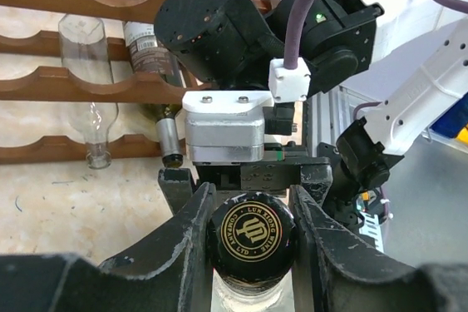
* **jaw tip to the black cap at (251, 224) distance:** 4.0 cm
